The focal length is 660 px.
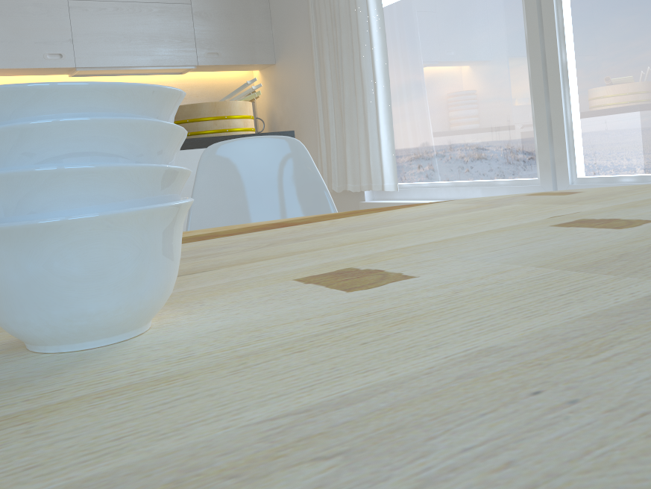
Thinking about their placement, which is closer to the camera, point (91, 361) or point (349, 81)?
point (91, 361)

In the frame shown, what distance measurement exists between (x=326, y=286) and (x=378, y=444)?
0.29 meters

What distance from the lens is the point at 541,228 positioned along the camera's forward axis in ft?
2.38

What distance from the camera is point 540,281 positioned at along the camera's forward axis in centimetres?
46

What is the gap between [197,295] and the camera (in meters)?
0.54

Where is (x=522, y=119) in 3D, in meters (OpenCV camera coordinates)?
(0.91, -0.58, 3.01)

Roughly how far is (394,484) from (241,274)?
0.43 meters

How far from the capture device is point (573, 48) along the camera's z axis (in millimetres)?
2717

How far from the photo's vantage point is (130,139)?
1.25 feet

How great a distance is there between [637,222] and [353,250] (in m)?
0.30

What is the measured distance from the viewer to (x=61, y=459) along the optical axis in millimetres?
248

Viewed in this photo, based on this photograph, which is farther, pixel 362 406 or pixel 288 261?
pixel 288 261

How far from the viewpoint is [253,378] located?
317 mm

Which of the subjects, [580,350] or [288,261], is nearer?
[580,350]

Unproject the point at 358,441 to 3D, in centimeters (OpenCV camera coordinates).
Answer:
(1, 7, 24)

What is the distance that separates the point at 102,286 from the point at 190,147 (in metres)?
2.03

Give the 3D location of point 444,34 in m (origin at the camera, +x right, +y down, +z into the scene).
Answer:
(0.61, -1.08, 3.34)

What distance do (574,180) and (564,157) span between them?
0.35ft

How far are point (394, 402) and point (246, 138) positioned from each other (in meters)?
1.42

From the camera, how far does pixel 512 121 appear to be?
306 cm

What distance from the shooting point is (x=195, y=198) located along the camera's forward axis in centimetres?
157

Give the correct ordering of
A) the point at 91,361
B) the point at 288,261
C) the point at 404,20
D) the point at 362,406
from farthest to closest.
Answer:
1. the point at 404,20
2. the point at 288,261
3. the point at 91,361
4. the point at 362,406

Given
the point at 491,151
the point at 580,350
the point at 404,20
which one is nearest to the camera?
the point at 580,350
